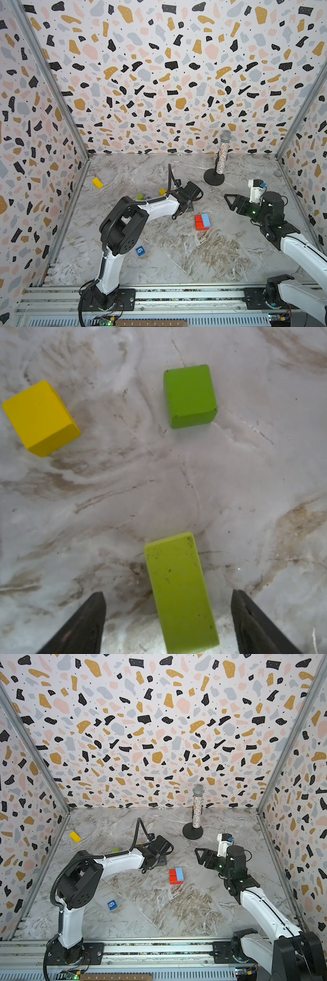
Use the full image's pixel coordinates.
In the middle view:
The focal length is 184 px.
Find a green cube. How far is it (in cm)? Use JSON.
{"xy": [189, 396], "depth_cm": 11.4}
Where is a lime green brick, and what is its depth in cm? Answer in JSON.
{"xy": [181, 593], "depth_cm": 10.5}
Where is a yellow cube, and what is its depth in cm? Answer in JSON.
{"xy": [40, 417], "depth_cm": 10.7}
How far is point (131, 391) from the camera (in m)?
0.128
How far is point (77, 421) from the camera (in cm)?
12.4
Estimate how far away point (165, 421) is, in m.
0.128
